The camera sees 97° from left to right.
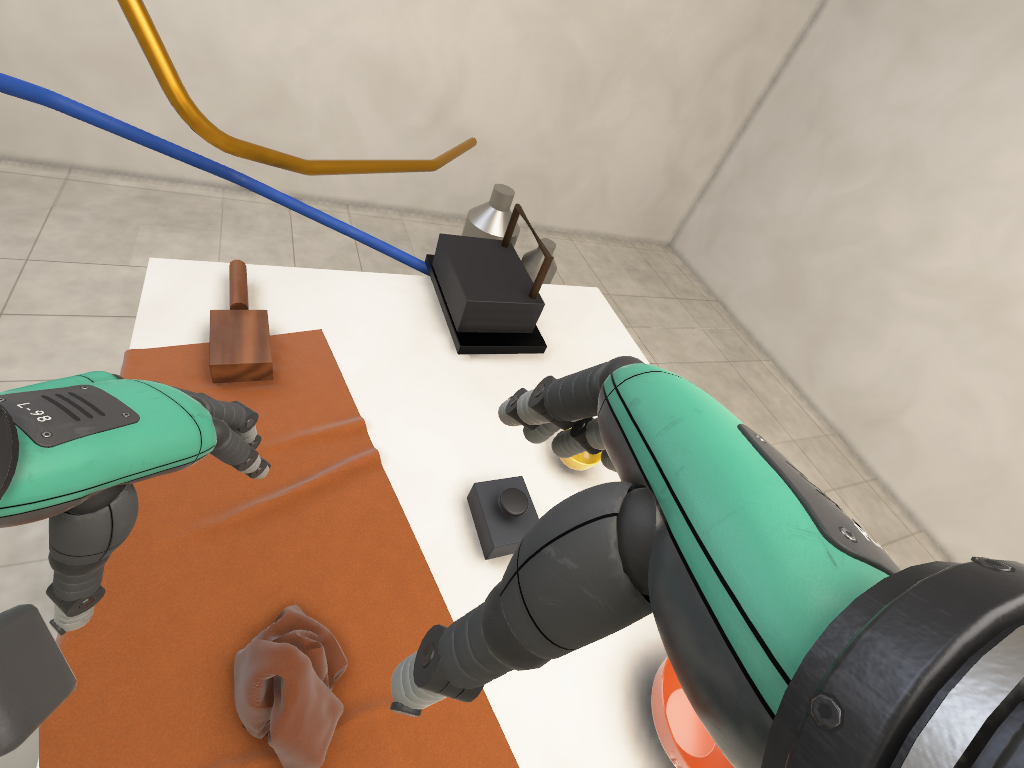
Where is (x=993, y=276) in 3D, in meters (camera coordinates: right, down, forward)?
(2.167, -0.484, 2.050)

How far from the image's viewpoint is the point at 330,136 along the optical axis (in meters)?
2.330

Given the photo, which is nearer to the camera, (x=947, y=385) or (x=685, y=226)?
(x=947, y=385)

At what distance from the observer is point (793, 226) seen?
283.2 centimetres

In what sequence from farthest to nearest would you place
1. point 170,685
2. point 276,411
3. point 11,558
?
point 11,558 > point 276,411 > point 170,685

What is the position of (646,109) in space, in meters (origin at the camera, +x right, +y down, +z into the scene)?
(0.820, -1.674, 2.779)

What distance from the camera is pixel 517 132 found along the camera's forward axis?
262.8 centimetres

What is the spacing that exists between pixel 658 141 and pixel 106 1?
9.167ft

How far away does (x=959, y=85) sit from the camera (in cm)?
212.5

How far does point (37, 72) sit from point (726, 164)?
370.9 centimetres

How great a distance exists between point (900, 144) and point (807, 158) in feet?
1.568

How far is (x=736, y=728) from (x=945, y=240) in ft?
9.998

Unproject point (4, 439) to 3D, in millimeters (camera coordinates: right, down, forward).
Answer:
(-176, 19, 158)

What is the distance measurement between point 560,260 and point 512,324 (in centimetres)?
208.2

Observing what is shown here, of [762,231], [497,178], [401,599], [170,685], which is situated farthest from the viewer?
[762,231]

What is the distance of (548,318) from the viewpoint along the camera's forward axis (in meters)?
1.201

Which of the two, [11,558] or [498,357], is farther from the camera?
[11,558]

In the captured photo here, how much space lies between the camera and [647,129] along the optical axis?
288.4 centimetres

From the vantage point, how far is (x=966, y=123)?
210.9cm

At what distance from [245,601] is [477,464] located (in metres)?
0.392

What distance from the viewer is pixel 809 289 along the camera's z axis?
2762 millimetres

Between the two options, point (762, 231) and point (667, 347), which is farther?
point (762, 231)

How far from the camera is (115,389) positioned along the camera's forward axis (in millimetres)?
221
